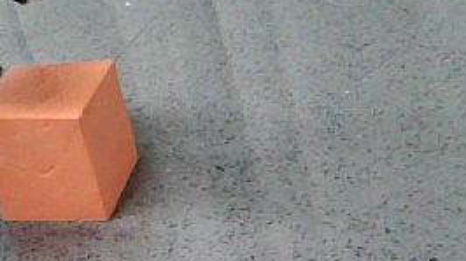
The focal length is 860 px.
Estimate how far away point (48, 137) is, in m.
0.41
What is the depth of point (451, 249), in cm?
35.8
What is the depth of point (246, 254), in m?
0.39
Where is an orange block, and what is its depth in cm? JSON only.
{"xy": [60, 153], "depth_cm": 41.4}
